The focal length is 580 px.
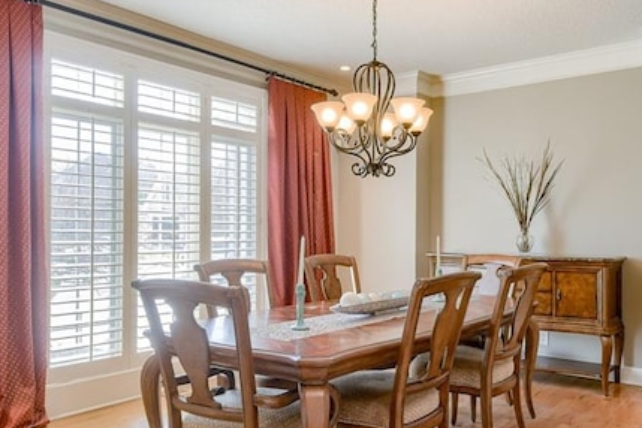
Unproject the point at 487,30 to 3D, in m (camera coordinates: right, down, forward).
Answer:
(1.19, -1.31, 4.09)

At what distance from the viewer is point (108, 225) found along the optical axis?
12.9 ft

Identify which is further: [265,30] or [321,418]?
[265,30]

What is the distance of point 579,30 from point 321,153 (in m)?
2.41

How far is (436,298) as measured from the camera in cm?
354

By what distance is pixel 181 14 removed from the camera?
4041 millimetres

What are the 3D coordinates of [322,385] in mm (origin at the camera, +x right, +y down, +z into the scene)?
(7, 582, 1933)

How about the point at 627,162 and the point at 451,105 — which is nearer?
the point at 627,162

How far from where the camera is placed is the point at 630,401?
3.75 meters

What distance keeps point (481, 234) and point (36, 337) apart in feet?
11.7

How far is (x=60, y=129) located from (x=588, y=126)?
3856mm

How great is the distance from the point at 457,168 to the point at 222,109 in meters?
2.18

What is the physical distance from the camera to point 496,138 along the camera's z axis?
200 inches

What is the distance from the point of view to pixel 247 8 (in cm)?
386

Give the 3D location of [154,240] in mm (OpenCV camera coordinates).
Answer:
(-1165, 192, 4209)

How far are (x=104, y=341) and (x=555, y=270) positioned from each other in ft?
10.6

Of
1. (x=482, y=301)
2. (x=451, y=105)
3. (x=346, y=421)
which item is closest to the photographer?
(x=346, y=421)

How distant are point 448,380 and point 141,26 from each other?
10.5 feet

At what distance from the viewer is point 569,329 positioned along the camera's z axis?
4.05 meters

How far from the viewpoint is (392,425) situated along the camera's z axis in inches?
87.2

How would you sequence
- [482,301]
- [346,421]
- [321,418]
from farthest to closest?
[482,301]
[346,421]
[321,418]

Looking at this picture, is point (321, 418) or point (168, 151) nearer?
point (321, 418)

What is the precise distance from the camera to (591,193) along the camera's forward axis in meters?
4.51
